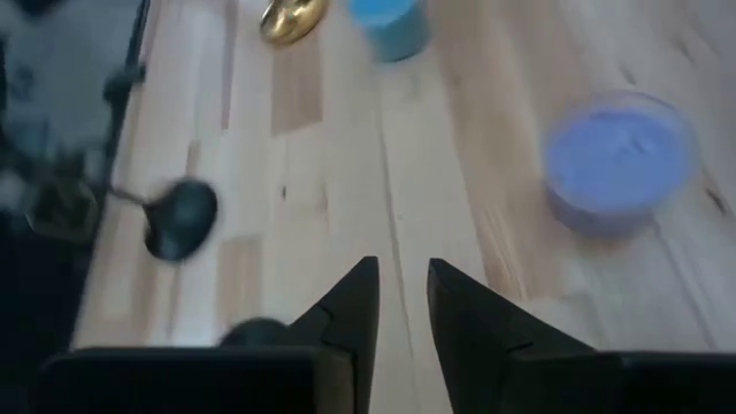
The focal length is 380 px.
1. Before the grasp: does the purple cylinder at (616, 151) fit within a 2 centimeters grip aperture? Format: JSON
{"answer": false}
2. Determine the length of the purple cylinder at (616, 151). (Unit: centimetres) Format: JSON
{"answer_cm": 7.7}
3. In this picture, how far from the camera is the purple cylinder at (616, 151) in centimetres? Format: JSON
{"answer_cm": 14.4}
